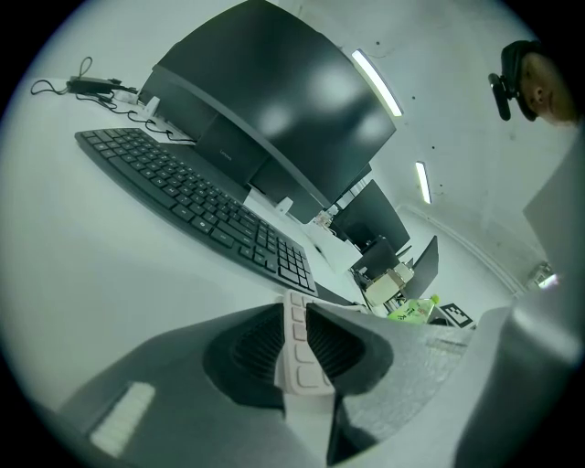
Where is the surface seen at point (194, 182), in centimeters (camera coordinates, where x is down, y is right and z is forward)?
(-7.6, -14.1, 16.6)

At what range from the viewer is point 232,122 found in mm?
252

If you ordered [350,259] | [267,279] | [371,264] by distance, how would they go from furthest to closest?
[371,264] > [350,259] > [267,279]

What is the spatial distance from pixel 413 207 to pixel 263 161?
164.72 inches

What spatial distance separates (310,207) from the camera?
48.7 cm

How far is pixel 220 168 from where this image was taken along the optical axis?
11.74 inches

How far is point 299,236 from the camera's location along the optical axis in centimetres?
41.7

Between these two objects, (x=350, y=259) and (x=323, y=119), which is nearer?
(x=323, y=119)

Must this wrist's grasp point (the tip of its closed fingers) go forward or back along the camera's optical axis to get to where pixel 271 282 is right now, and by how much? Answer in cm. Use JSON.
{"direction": "forward", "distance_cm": 5.4}

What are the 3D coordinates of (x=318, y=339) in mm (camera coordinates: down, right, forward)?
(78, 19, 88)

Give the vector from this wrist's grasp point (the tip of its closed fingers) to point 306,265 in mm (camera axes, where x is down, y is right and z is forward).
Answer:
(3, 17, 140)

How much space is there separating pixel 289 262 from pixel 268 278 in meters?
0.052

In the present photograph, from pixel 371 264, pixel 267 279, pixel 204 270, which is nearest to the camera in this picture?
pixel 204 270

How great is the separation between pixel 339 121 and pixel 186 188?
313mm

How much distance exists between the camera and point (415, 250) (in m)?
2.493

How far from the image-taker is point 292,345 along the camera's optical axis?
0.103 metres

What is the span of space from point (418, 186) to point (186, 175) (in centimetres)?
400.1

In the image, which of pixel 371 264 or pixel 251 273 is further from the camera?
pixel 371 264

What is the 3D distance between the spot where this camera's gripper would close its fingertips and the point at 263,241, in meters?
0.111

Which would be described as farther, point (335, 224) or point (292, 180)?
point (335, 224)

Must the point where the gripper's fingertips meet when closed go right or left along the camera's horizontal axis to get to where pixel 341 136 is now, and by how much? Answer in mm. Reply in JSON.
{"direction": "right", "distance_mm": 97}

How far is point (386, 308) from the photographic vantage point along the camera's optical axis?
606mm

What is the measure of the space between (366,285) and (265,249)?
506 millimetres

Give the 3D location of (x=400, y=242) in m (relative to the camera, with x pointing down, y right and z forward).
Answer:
(0.057, 0.795, 0.869)

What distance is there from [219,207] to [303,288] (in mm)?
164

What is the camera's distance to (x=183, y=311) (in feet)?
0.238

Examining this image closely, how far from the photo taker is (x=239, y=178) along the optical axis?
323mm
